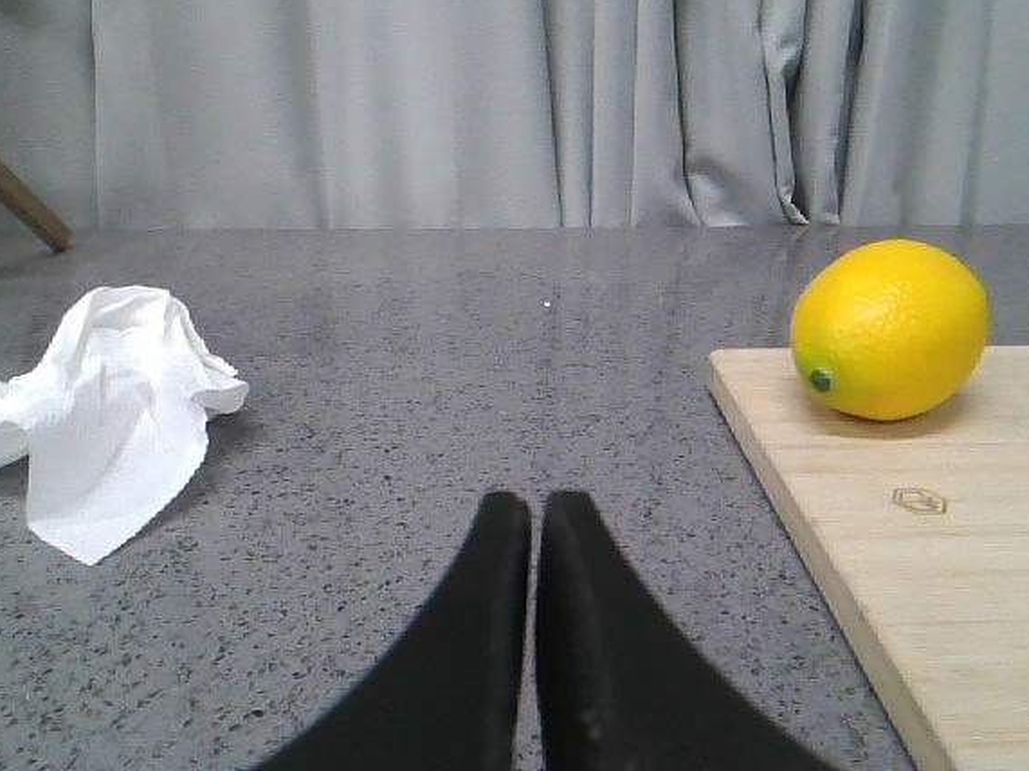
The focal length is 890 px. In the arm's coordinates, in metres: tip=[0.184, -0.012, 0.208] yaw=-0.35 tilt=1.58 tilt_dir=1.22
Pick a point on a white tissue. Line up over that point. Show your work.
White tissue: at (118, 400)
Where the gripper would land: below the image
Error right in the image ≈ -0.162 m
Error up in the image ≈ 0.225 m
Image right, in the arm's axes = (cos(yaw), sin(yaw)) = (cos(-0.35), sin(-0.35)) = (0.939, -0.343)
Image up, in the arm's axes = (-sin(yaw), cos(yaw)) = (0.343, 0.939)
Move = error right × image right + error up × image up = -0.162 × (0.939, -0.343) + 0.225 × (0.343, 0.939) = (-0.075, 0.267) m
Target = tip + move = (0.184, -0.012) + (-0.075, 0.267) = (0.109, 0.255) m
Distance to move = √((-0.075)² + 0.267²) = 0.277 m
Lined up to begin with (within 0.02 m)? 0.277 ≥ 0.02, so no
